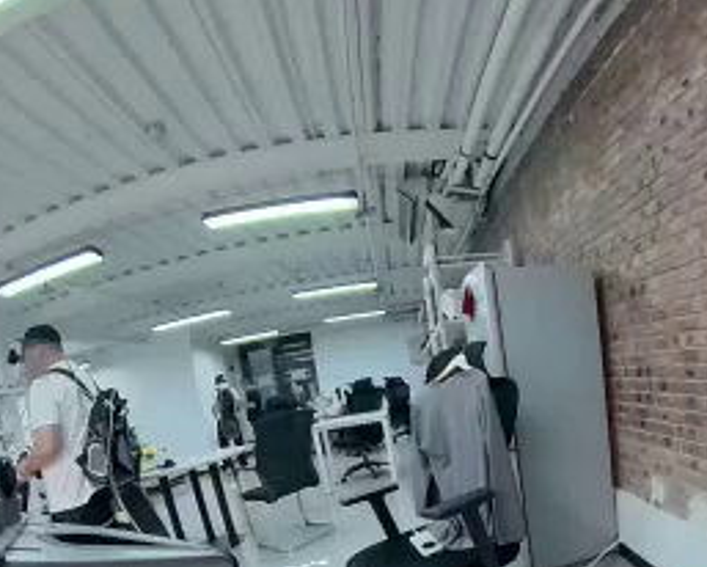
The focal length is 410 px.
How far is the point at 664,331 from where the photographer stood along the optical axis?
1356 millimetres

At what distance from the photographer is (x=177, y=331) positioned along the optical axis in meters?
6.003

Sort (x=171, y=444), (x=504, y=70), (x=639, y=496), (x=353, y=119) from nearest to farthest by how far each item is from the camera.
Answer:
(x=639, y=496)
(x=504, y=70)
(x=353, y=119)
(x=171, y=444)

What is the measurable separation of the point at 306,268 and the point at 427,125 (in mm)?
2793

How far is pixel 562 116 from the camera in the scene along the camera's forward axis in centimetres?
236.2

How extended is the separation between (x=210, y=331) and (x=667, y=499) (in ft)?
18.665

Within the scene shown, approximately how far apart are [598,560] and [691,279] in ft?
5.003

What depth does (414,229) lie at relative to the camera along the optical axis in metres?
4.992

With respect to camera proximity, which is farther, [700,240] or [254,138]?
[254,138]

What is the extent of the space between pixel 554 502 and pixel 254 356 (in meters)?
4.582

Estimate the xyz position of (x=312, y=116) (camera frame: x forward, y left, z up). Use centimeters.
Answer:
(338.8, 34.3, 121.6)

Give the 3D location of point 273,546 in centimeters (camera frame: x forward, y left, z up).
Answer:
(320.5, 81.4, -204.7)

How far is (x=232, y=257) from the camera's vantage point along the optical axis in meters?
5.637

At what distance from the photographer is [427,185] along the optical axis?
14.233 ft

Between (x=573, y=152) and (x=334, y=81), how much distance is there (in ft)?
5.295

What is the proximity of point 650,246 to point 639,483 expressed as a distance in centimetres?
113.1

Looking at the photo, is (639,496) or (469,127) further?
(469,127)

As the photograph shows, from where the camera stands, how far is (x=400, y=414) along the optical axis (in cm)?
475.4

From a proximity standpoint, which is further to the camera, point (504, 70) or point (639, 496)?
point (504, 70)

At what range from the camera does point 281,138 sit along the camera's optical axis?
3652mm

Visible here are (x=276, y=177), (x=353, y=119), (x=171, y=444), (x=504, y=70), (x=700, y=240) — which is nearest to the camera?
(x=700, y=240)

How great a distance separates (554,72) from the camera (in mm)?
2113

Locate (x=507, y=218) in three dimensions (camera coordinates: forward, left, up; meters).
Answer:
(3.630, -1.273, 0.614)
